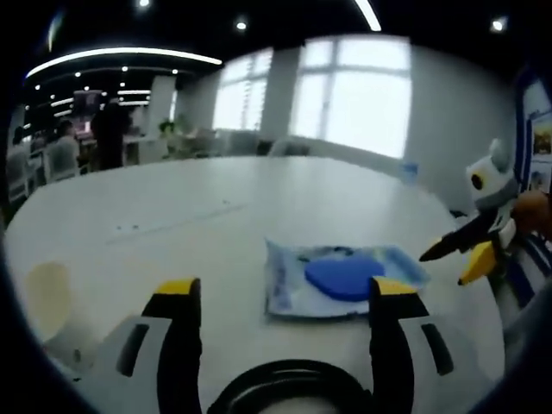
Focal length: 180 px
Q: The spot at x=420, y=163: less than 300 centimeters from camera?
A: Yes.
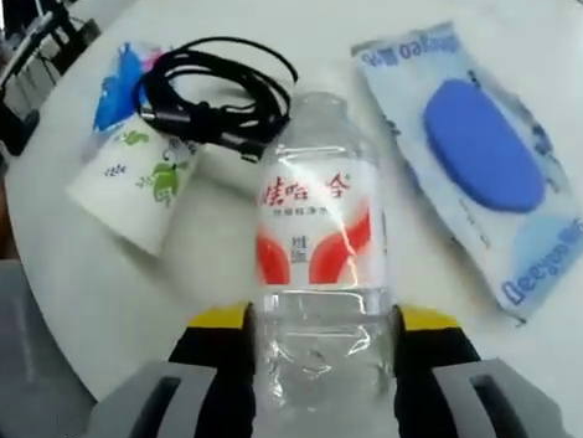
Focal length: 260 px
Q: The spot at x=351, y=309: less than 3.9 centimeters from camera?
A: No.
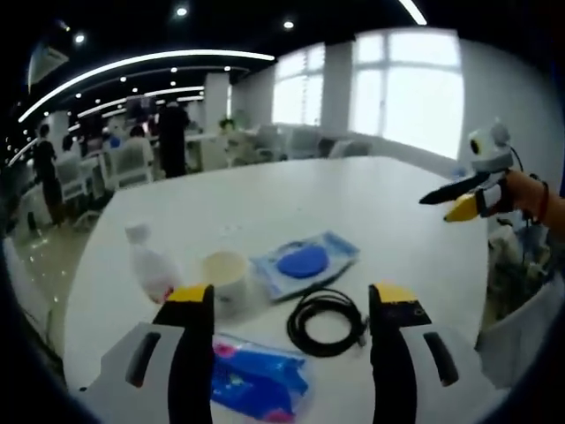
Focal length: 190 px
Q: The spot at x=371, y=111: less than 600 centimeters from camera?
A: Yes.
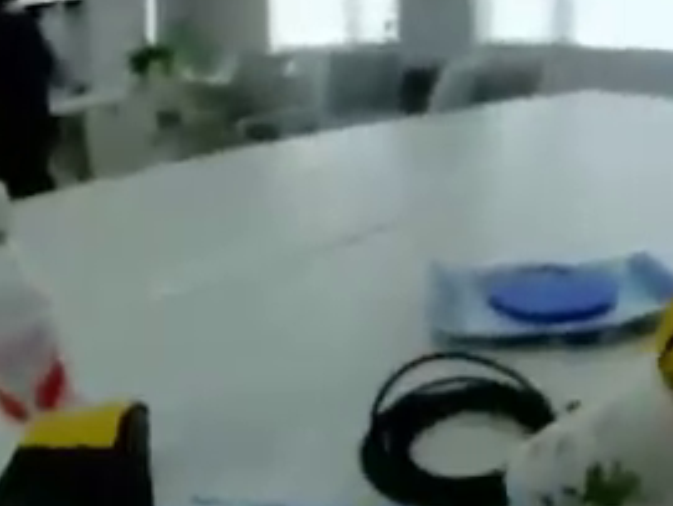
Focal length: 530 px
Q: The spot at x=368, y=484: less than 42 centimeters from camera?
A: Yes.
